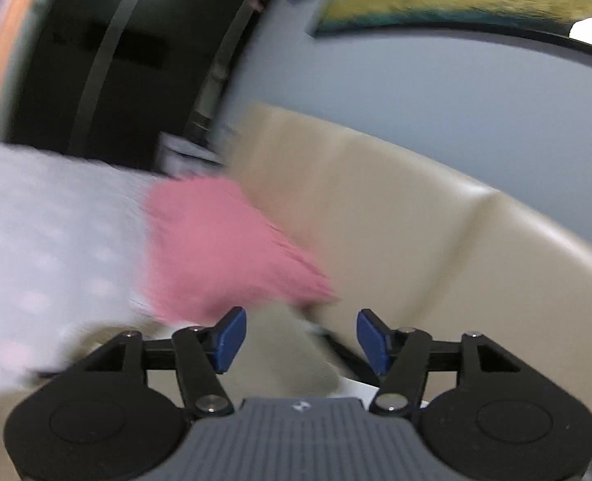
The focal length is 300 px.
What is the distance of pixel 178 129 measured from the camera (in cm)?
202.5

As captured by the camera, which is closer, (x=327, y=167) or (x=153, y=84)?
(x=327, y=167)

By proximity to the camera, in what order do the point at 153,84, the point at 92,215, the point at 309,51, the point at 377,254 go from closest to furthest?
the point at 377,254, the point at 92,215, the point at 309,51, the point at 153,84

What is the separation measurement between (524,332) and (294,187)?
31.57 inches

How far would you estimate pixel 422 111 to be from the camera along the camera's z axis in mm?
742

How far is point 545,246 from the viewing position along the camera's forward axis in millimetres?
362

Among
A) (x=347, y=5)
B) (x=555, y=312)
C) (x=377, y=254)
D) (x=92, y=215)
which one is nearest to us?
(x=555, y=312)

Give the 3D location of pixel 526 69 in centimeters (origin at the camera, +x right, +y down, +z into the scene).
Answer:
(54.4, -41.2, 47.8)

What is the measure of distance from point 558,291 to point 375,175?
1.623ft

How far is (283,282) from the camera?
0.719 meters

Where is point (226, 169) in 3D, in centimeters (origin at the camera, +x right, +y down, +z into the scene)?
(-39.1, -39.3, 162.9)

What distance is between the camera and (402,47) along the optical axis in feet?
2.696

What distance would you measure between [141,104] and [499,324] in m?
2.289

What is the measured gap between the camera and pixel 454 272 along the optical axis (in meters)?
0.506

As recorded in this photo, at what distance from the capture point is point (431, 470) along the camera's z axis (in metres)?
0.035

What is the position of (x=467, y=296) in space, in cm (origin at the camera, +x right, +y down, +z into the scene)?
(30.6, 10.1, 47.4)

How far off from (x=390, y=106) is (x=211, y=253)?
0.682 meters

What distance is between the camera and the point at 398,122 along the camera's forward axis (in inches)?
31.87

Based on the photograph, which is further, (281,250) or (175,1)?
(175,1)

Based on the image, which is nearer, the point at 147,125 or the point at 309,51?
the point at 309,51

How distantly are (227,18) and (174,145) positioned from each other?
108.7 cm

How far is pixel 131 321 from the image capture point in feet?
1.808

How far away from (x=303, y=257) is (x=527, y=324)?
1.815 feet
